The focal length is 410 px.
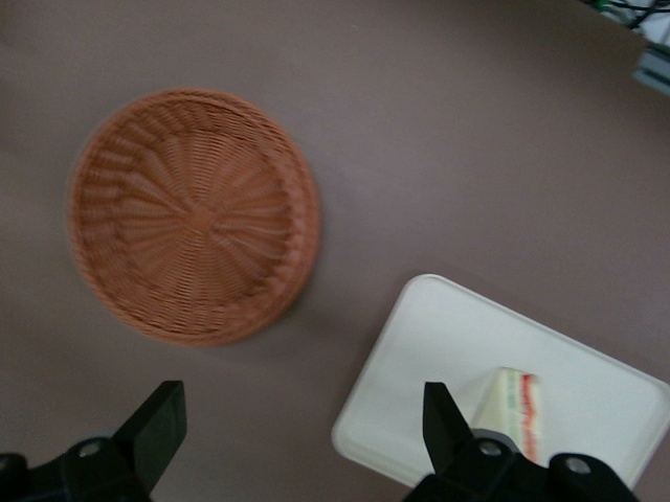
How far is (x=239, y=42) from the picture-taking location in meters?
0.491

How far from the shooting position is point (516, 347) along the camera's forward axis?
0.510m

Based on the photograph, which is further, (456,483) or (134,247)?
(134,247)

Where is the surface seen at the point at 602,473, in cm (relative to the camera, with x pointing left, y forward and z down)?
(-6.1, 9.3, 5.0)

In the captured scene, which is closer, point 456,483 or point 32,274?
point 456,483

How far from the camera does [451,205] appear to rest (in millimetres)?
499

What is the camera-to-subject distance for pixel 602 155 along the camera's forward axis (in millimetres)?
487

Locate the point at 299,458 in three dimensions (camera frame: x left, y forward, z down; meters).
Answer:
(0.050, 0.536, 0.268)

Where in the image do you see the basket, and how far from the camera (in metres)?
(195, 213), 0.502 metres

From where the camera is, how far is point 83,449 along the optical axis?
102 millimetres

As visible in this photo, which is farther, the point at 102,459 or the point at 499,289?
the point at 499,289

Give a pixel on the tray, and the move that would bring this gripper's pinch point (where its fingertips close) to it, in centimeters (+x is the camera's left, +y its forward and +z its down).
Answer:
[439,356], offset (-14.0, 35.1, 7.4)

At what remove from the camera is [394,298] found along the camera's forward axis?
51.2 centimetres

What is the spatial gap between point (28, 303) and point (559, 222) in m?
0.688

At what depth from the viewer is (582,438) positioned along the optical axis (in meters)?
0.517

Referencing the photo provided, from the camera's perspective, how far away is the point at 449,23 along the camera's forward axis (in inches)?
18.90

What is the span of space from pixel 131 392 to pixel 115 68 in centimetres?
41.6

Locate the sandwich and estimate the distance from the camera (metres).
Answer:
(513, 403), 0.516 metres

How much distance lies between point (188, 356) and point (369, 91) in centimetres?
40.6

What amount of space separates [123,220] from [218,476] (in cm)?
36.0
